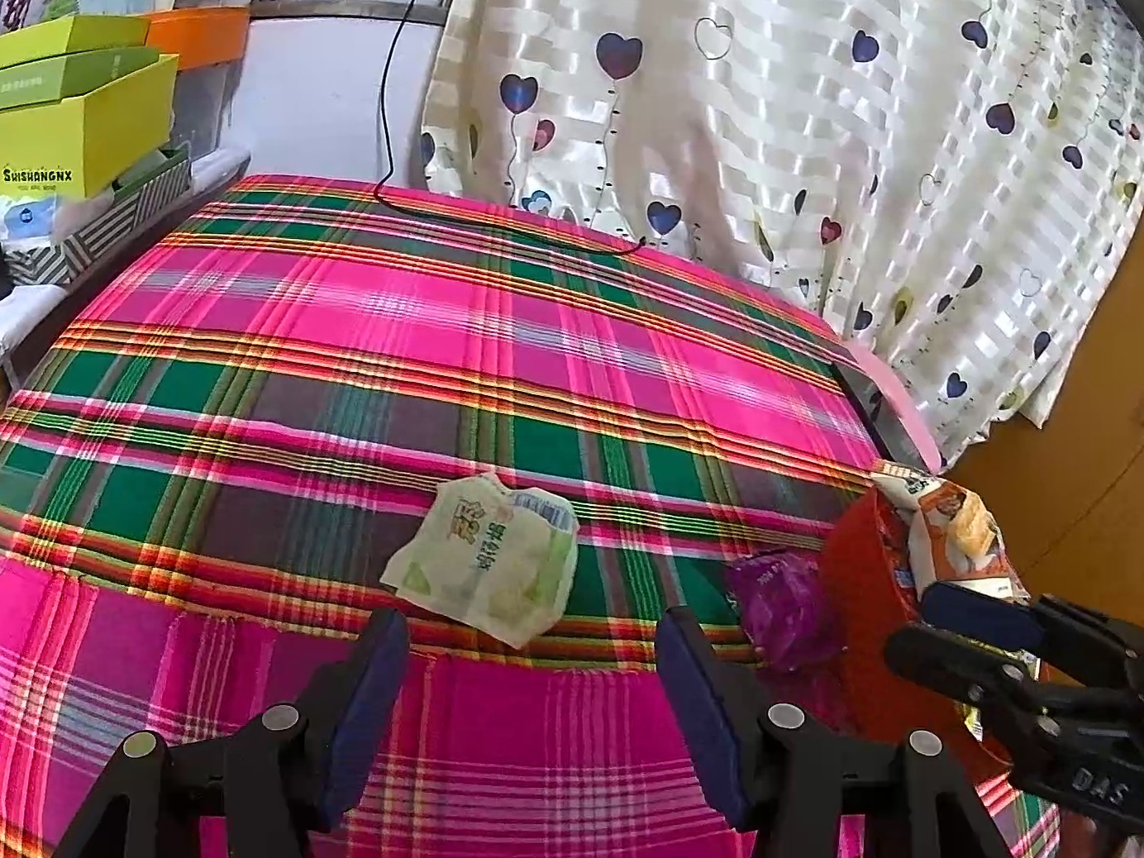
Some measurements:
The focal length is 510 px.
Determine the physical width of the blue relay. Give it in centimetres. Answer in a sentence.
No blue relay in view, so I can't say.
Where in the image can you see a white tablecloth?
I can't answer that: there isn't a white tablecloth in the photo.
